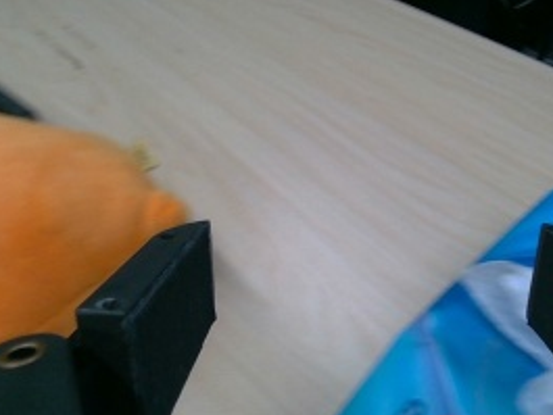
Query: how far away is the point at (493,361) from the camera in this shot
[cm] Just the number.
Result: 14.5
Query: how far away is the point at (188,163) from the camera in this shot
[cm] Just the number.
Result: 32.1
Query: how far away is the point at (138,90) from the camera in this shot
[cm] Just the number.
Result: 38.6
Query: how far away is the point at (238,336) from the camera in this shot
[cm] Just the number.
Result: 22.7
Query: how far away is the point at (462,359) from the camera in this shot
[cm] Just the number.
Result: 14.8
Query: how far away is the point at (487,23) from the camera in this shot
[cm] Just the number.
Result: 153.5
